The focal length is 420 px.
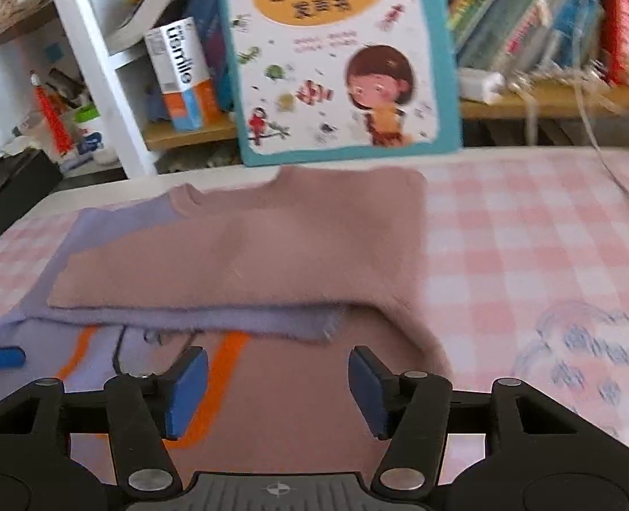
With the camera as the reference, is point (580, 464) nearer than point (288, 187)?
Yes

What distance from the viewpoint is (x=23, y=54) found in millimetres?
710

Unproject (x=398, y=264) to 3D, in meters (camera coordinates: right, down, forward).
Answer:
(0.055, 0.006, 0.276)

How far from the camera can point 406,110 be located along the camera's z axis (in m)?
0.414

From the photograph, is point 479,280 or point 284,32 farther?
point 284,32

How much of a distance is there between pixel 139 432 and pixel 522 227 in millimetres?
307

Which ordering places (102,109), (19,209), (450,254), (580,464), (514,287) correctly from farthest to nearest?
(19,209), (102,109), (450,254), (514,287), (580,464)

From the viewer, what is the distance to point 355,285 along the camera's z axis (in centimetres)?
25.7

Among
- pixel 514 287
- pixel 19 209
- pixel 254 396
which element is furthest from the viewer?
pixel 19 209

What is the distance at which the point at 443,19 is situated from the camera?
370 mm

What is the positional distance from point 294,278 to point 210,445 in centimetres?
11.8

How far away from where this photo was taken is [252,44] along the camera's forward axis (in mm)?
430

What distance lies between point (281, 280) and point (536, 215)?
207mm

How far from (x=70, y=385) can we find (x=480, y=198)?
346 mm

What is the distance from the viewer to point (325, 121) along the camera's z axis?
0.442 meters

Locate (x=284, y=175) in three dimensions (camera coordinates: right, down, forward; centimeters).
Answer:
(-2.8, -7.5, 40.2)

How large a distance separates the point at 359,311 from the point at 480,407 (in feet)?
0.562

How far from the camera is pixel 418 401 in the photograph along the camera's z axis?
8.3 centimetres

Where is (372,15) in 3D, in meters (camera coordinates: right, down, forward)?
(0.064, -0.242, 0.386)

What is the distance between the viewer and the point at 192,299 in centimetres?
28.1

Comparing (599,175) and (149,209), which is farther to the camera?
(149,209)

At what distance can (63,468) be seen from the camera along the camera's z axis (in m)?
0.052

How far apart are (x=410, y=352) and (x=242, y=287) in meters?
0.117
